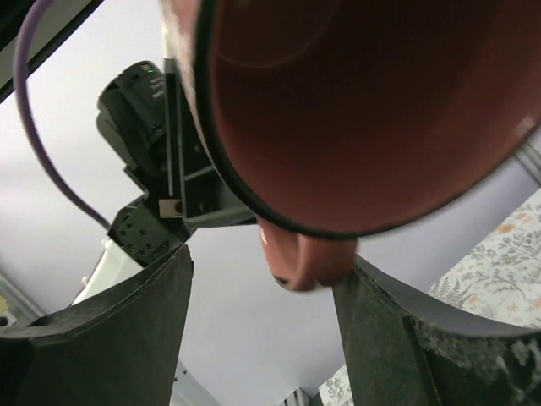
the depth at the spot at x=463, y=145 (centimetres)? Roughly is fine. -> 10 centimetres.
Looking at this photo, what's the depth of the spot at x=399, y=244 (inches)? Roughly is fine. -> 33 inches.
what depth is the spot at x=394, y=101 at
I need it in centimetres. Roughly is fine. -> 12 centimetres.
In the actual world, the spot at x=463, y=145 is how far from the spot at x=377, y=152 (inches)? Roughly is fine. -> 1 inch.
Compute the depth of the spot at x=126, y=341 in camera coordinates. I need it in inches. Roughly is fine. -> 3 inches.
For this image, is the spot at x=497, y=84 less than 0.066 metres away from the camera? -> No.
